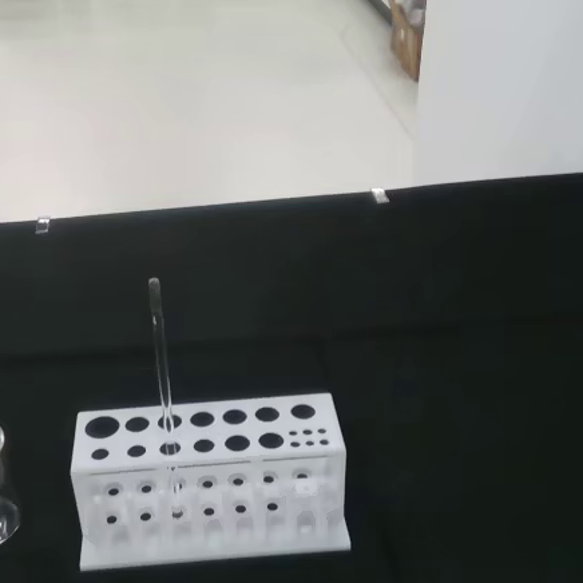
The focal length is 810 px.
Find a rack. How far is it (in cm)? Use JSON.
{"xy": [209, 494], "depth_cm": 69.8}
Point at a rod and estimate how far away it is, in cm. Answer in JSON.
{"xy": [163, 363], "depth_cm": 66.3}
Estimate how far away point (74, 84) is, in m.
3.703
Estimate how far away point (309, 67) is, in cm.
372.8
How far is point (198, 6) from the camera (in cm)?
462.3
